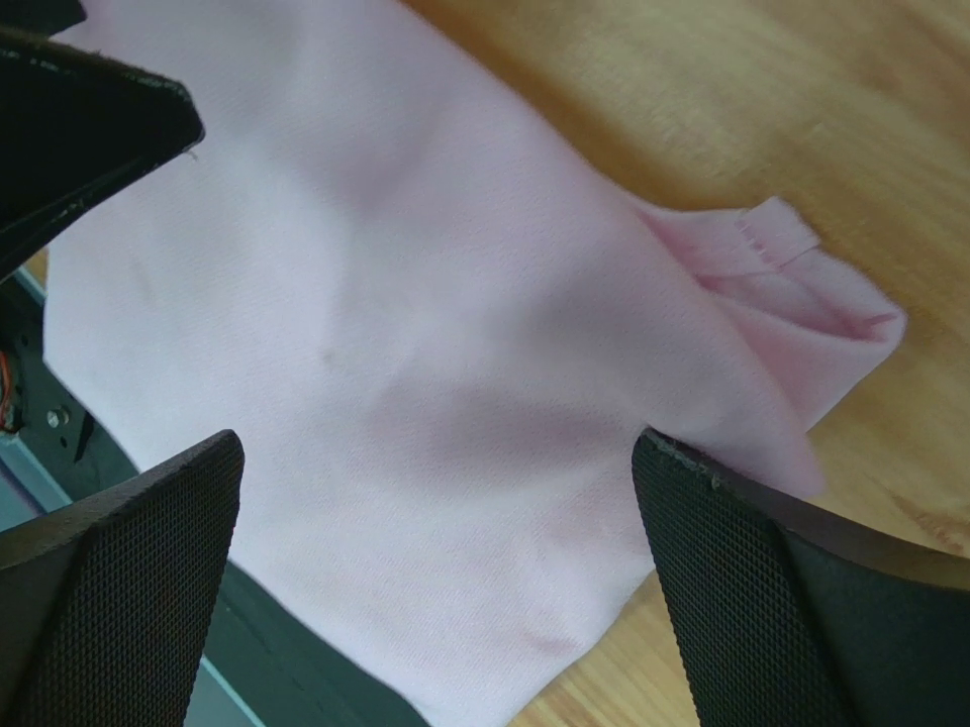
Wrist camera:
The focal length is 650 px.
To grab the pink cloth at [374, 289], do I steer left or right?
Options: left | right
left

Is the pink cloth still farther away than 9.9 centimetres along the line the tool tip is pointing?
Options: Yes | No
No

